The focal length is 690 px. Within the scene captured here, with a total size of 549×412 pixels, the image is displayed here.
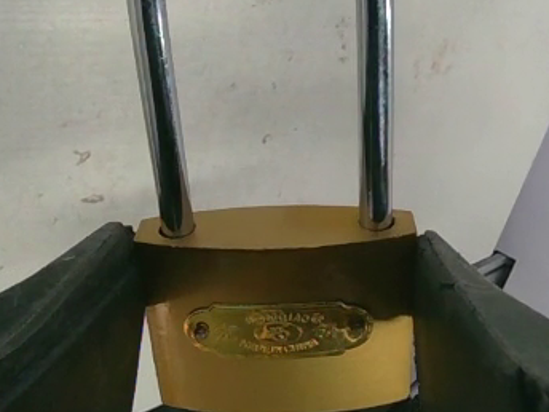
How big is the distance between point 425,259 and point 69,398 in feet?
0.206

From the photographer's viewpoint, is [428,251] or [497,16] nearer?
[428,251]

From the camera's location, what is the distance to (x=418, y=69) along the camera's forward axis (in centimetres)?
44.1

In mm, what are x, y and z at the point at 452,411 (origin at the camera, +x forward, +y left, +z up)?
(99, -25, -29)

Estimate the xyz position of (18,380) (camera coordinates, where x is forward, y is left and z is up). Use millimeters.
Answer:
(81, 29, -20)

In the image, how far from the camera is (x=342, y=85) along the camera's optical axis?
15.45 inches

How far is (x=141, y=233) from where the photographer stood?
141 millimetres

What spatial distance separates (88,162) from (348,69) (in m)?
0.163

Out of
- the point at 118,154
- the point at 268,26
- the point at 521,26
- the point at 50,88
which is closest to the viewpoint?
the point at 50,88

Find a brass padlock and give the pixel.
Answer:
(283, 321)

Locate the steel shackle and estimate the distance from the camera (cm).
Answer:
(262,42), 32.8 cm

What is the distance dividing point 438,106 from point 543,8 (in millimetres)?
133

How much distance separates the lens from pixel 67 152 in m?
0.284

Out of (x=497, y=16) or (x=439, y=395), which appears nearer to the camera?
(x=439, y=395)

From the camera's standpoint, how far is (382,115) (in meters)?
0.127

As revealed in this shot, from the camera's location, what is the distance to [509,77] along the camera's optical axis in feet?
1.785

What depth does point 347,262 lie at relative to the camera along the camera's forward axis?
133 mm

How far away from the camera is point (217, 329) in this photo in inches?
5.72

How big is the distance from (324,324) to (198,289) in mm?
26
